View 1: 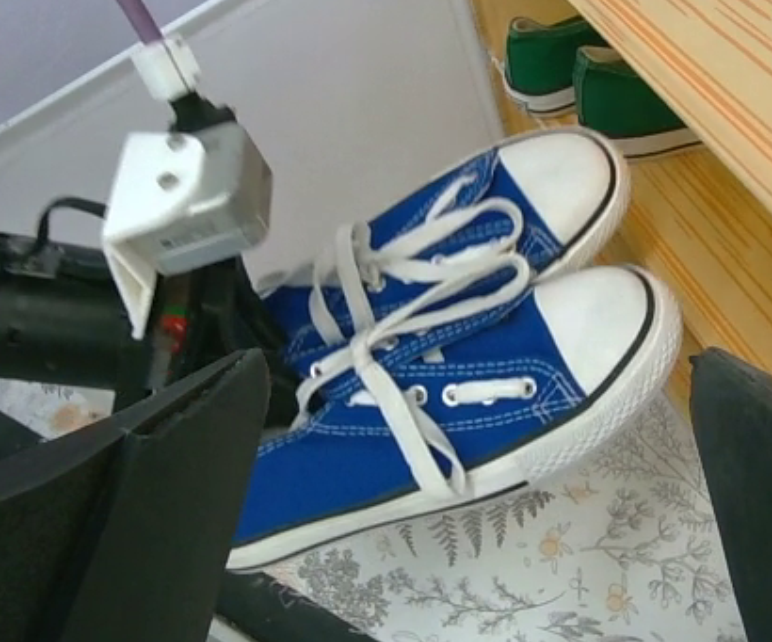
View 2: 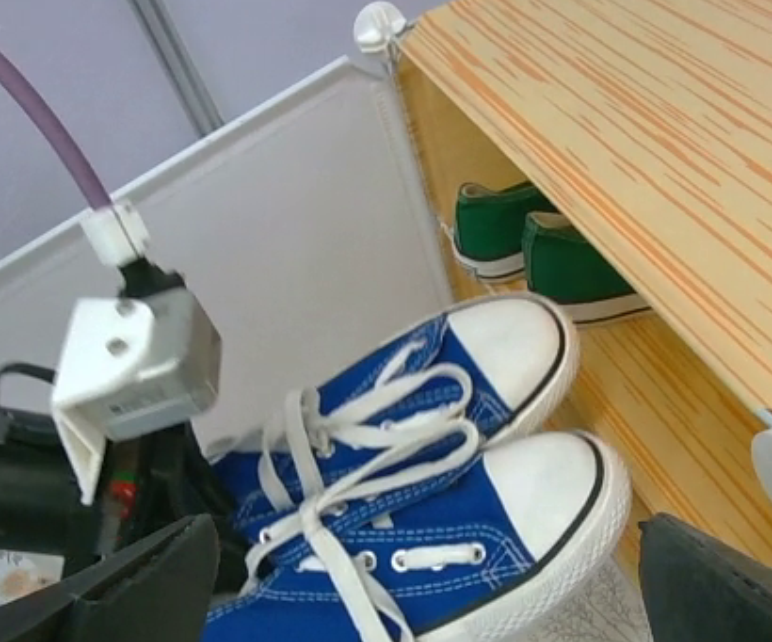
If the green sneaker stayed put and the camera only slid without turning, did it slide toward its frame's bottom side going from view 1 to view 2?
No

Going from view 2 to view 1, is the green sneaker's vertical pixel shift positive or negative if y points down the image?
Negative

